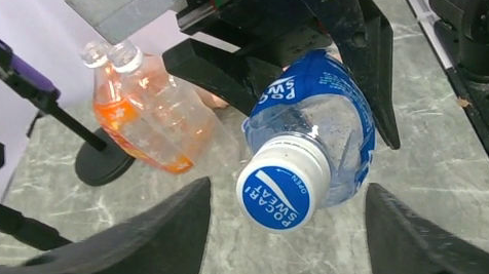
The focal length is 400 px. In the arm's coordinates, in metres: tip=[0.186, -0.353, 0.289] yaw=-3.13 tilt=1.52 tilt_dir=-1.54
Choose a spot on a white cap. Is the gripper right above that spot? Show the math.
White cap: at (283, 185)
Going straight down, the gripper lands at: (287, 191)
Offset right in the picture ≈ 0.003 m
Offset up in the picture ≈ -0.004 m
Picture right, in the arm's axes = (cos(yaw), sin(yaw)) = (cos(-3.13), sin(-3.13)) = (-1.000, -0.012)
Picture up, in the arm's axes = (-sin(yaw), cos(yaw)) = (0.012, -1.000)
Move = offset right × picture right + offset up × picture up = 0.003 × (-1.000, -0.012) + (-0.004) × (0.012, -1.000) = (-0.003, 0.004) m
Target = tip + move = (0.186, -0.353) + (-0.003, 0.004) = (0.183, -0.349) m
Length of the move = √((-0.003)² + 0.004²) = 0.005 m
Lined up (within 0.02 m)? 0.005 < 0.02, so yes
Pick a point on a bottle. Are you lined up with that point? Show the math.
Bottle: at (310, 128)
Going straight down, the gripper lands at: (287, 191)
Offset right in the picture ≈ 0.006 m
Offset up in the picture ≈ 0.032 m
Picture right, in the arm's axes = (cos(yaw), sin(yaw)) = (cos(-3.13), sin(-3.13)) = (-1.000, -0.012)
Picture up, in the arm's axes = (-sin(yaw), cos(yaw)) = (0.012, -1.000)
Move = offset right × picture right + offset up × picture up = 0.006 × (-1.000, -0.012) + 0.032 × (0.012, -1.000) = (-0.006, -0.032) m
Target = tip + move = (0.186, -0.353) + (-0.006, -0.032) = (0.180, -0.385) m
Length of the move = √((-0.006)² + (-0.032)²) = 0.033 m
Lined up (within 0.02 m)? 0.033 ≥ 0.02, so no
